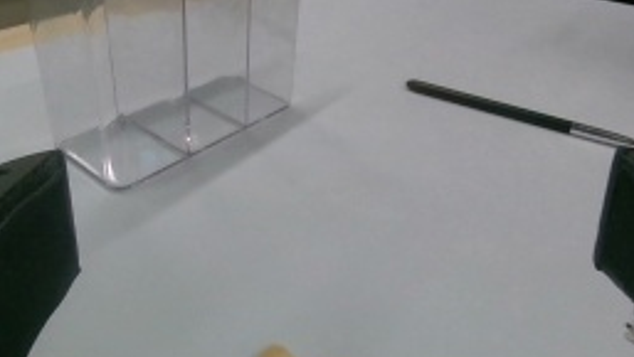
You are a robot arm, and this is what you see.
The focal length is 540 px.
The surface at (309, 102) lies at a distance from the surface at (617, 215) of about 10.3 inches.
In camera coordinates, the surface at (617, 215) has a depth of 3.1 inches.
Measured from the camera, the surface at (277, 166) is 10.6 inches away.
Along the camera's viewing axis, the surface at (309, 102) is 13.0 inches out.
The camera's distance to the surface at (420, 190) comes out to 10.4 inches.
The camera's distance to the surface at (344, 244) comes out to 9.0 inches.
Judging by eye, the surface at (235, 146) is 11.1 inches from the camera.
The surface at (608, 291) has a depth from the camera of 8.7 inches.
